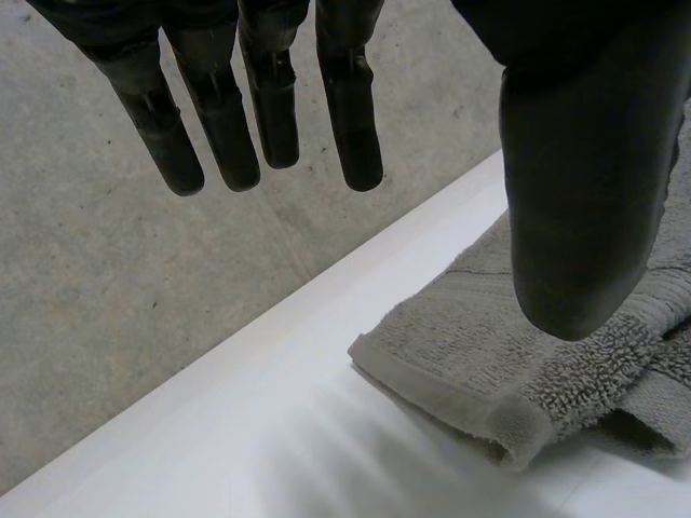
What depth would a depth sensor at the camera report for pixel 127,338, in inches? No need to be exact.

23 inches

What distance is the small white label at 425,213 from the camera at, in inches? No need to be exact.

can't see any small white label

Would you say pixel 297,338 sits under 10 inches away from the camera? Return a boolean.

false

